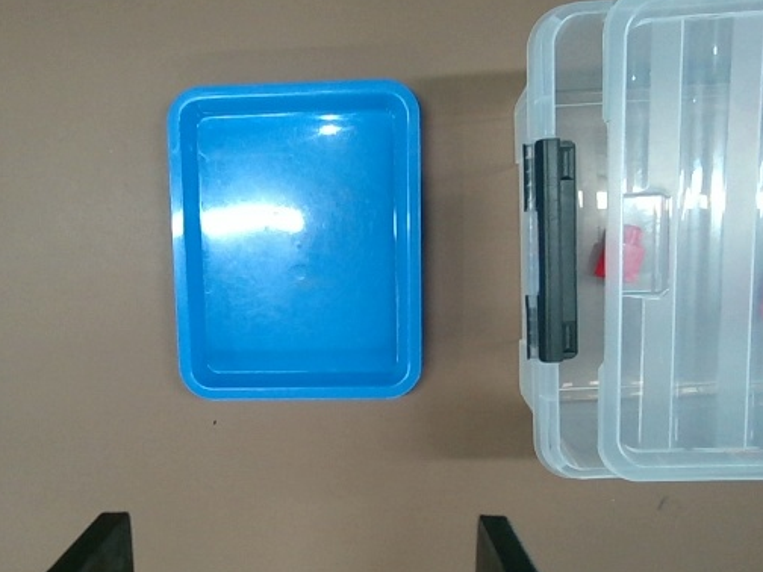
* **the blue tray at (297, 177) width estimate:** 26.5 centimeters
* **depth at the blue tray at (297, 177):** 64.3 centimeters
